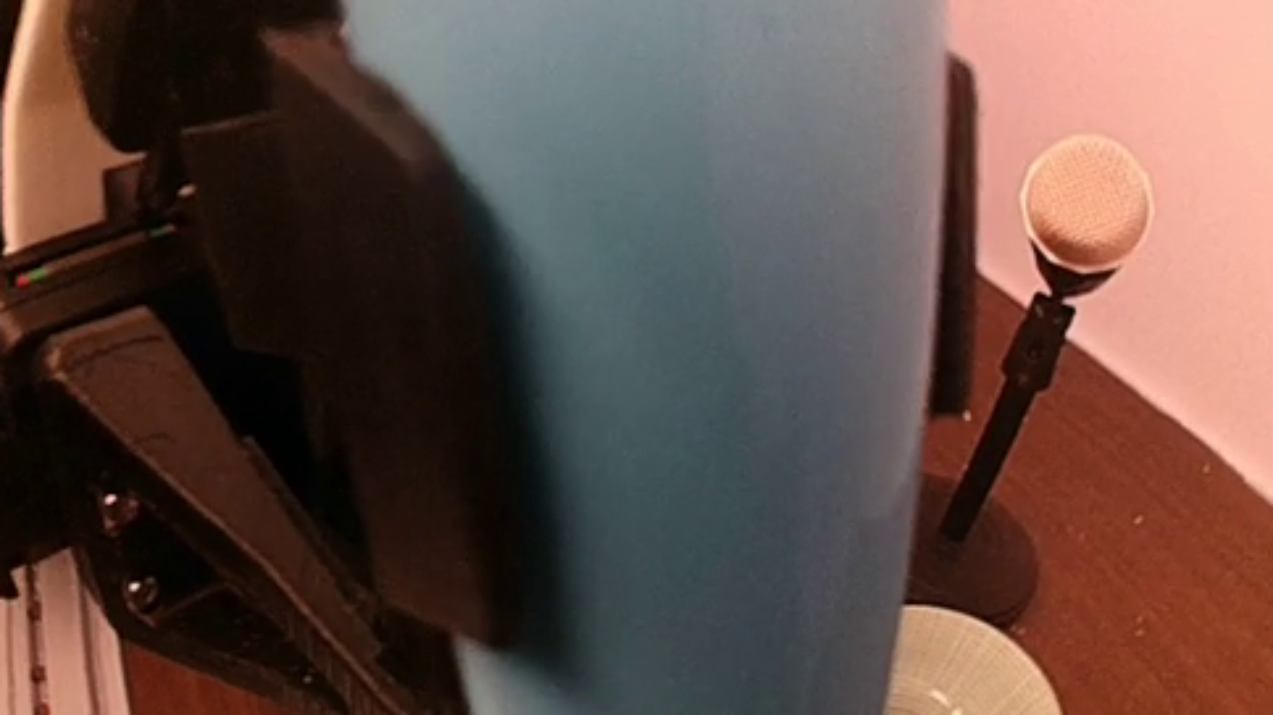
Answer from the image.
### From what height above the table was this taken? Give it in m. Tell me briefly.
The camera is at 0.340 metres.

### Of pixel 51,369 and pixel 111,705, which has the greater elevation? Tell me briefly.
Pixel 51,369 is higher.

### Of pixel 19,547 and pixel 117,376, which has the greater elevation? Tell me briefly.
Pixel 117,376 is higher.

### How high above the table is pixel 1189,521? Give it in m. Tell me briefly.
It's 0.000 metres up.

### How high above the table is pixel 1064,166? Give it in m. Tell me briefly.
Its height is 0.249 metres.

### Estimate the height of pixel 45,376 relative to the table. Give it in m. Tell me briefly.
Its height is 0.269 metres.

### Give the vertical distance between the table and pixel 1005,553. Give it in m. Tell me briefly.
It's 0.019 metres up.

